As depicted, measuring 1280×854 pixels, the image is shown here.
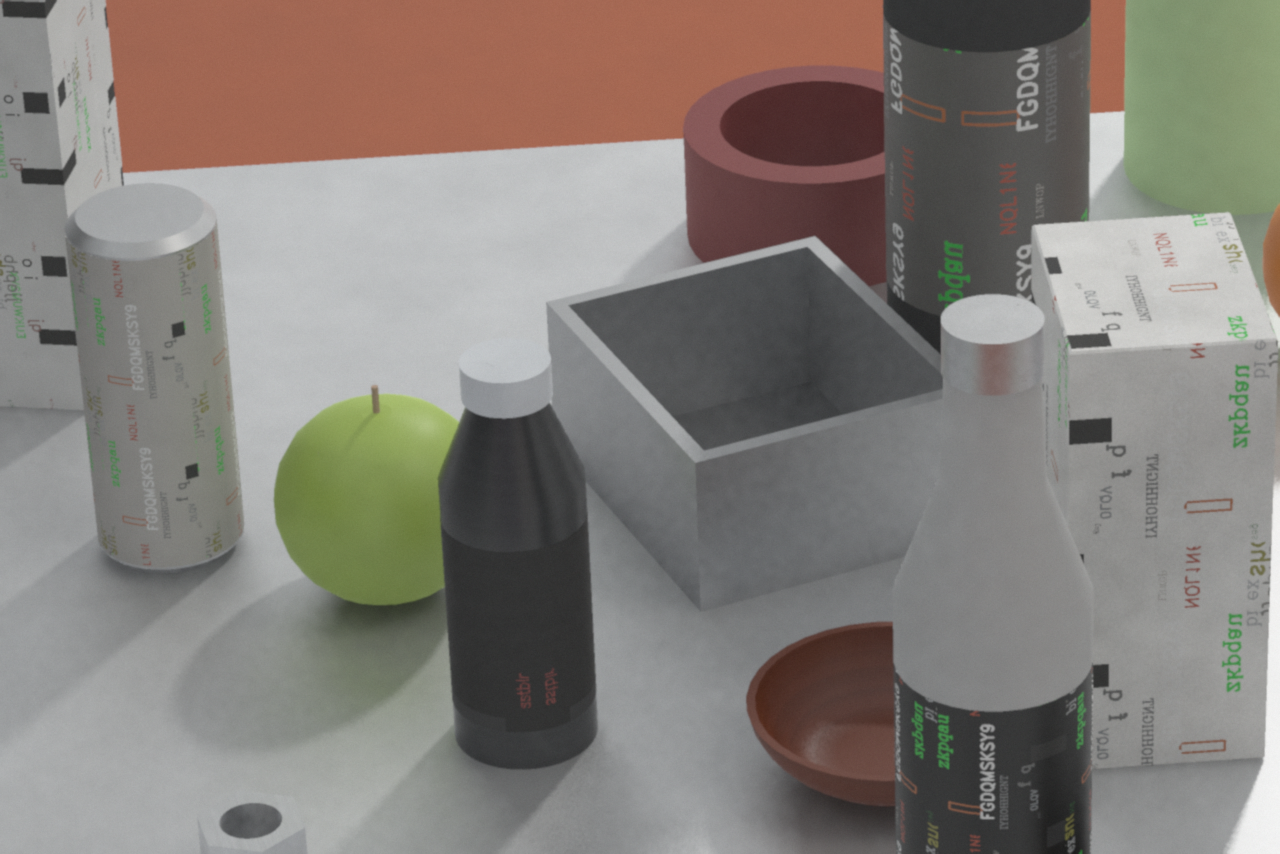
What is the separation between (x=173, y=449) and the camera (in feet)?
5.65

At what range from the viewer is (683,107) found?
11.421ft

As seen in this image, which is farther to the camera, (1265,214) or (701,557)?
(1265,214)

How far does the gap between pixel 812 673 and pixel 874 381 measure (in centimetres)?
17.5

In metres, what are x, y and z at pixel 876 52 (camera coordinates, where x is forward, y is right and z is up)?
(3.547, 0.172, 0.272)

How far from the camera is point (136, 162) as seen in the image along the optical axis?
343.8 centimetres

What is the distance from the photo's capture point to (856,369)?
5.922 feet

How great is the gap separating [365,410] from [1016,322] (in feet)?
1.18

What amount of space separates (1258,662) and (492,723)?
25.4 centimetres

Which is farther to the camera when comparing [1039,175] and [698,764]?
[1039,175]

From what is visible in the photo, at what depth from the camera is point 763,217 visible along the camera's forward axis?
75.04 inches

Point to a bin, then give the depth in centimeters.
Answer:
(741, 384), 183.7 centimeters

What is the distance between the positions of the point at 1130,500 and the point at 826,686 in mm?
140

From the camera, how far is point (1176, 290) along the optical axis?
5.166 ft

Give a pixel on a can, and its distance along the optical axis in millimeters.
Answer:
[155,376], 1707 millimeters

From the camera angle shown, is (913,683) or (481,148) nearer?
(913,683)

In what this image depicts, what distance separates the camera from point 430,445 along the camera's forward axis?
1695 millimetres

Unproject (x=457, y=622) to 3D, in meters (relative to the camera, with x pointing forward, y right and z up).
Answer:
(1.618, -0.060, -0.065)

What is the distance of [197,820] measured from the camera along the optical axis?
1590 mm
